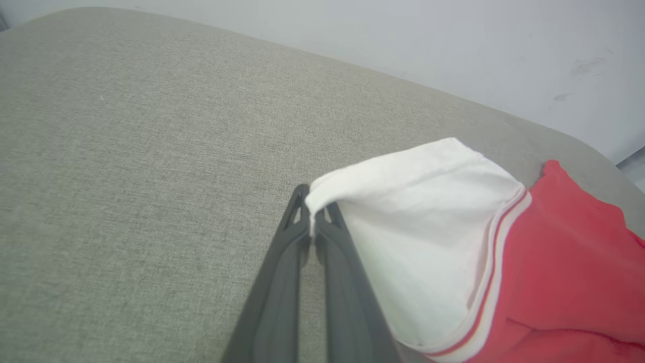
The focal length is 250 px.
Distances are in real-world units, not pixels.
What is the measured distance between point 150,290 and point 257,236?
2.59 inches

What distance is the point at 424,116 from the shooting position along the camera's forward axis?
32.8cm

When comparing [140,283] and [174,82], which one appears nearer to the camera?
[140,283]

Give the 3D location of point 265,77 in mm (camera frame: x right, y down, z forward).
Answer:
(-68, -119, 300)

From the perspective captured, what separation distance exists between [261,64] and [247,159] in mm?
178

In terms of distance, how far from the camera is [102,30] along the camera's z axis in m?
0.29

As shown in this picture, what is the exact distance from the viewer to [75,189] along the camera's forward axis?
15.3 centimetres

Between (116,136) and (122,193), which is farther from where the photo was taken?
(116,136)

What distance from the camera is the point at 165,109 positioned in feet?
0.71

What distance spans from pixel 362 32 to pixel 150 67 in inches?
18.16

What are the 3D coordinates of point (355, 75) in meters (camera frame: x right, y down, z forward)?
(0.052, -0.149, 0.370)

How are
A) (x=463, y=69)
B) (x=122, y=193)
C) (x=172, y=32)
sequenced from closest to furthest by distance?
(x=122, y=193), (x=172, y=32), (x=463, y=69)

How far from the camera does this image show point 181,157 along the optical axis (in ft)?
0.62

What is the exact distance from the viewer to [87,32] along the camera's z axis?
284 millimetres

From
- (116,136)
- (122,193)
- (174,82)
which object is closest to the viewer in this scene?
(122,193)

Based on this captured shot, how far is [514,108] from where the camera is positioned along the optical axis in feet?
2.27

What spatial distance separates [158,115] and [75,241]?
0.12 m

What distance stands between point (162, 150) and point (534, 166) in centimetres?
42.8

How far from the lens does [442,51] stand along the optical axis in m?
0.59

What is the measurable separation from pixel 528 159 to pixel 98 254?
455 mm

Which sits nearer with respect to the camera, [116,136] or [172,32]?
[116,136]

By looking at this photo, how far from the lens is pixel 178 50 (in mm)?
297

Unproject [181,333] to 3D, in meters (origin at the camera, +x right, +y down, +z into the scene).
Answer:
(-0.075, 0.086, 0.128)
